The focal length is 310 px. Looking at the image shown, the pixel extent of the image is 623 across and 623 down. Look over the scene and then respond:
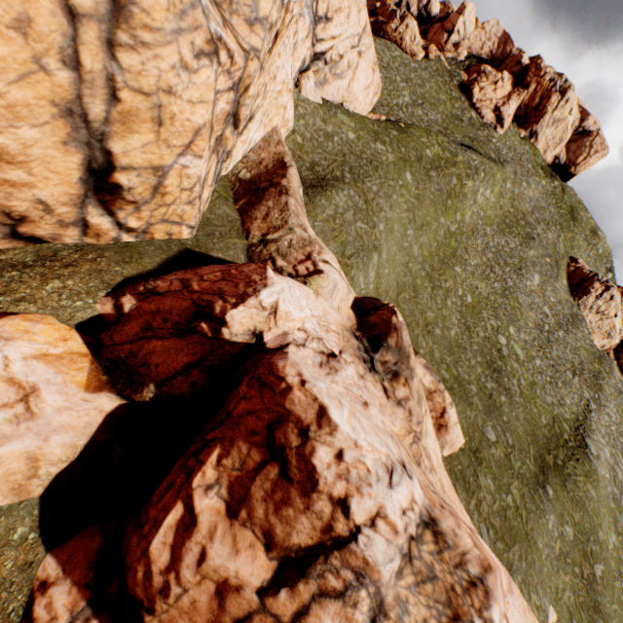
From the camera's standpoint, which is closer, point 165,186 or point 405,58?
point 165,186

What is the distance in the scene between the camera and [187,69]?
9.72 metres

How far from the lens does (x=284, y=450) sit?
9.00m

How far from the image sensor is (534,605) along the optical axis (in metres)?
18.3

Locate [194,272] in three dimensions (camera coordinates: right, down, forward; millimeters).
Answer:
(-5440, -1828, 14445)

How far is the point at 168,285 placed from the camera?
13109mm

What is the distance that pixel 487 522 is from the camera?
19.4 metres

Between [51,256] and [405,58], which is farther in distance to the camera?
[405,58]

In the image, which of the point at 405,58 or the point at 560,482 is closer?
the point at 560,482

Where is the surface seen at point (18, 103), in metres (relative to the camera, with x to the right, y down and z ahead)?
(-7.50, -5.31, 7.96)

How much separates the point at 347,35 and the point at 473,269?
26672mm

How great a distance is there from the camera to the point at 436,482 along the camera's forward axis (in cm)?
1471

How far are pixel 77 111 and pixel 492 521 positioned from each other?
28272 mm

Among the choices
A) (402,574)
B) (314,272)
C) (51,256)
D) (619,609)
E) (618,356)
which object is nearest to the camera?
(402,574)

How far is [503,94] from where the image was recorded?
61562mm

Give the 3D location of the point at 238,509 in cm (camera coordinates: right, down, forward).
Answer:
(-202, 552, 869)

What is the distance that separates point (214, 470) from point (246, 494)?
3.77 feet

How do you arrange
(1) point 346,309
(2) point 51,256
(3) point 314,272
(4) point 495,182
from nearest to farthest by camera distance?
(2) point 51,256 < (3) point 314,272 < (1) point 346,309 < (4) point 495,182

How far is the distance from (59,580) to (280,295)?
35.1 feet

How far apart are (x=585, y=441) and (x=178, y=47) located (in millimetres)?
43992

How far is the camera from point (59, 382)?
378 inches

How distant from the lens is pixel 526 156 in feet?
202

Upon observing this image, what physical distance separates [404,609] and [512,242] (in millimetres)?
49466
